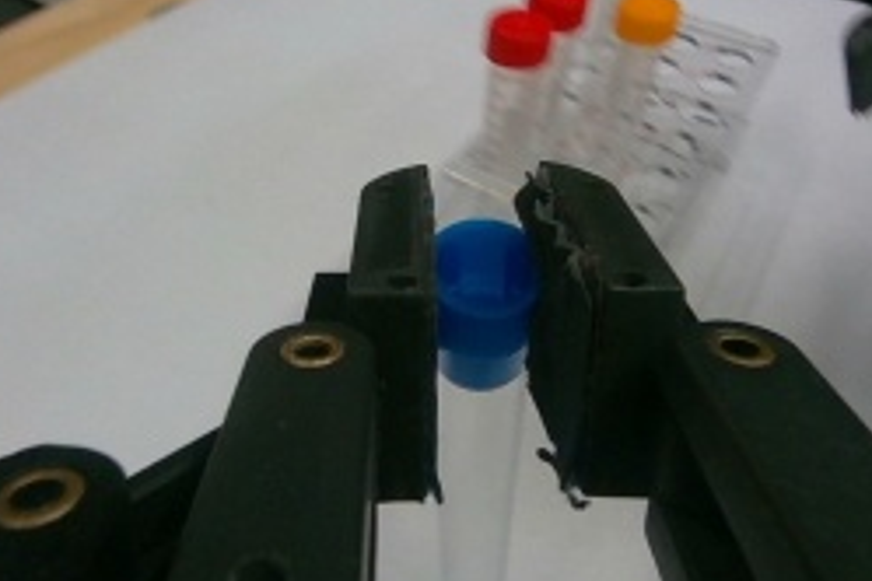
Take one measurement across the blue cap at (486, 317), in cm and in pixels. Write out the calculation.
Physical size ≈ 2.1 cm
Opposite edges: (483, 218), (489, 386)
Size in pixels = √((489 - 483)² + (386 - 218)²) = 168 px
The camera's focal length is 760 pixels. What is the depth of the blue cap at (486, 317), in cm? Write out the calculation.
Distance from the camera = focal length · physical size / size in pixels = 760 · 2.1 / 168 = 9.5 cm
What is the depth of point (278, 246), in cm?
33.5
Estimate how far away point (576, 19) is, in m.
0.245
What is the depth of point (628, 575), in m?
0.235
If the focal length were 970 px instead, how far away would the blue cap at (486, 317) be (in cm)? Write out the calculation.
Distance from the camera = focal length · physical size / size in pixels = 970 · 2.1 / 168 = 12.1 cm
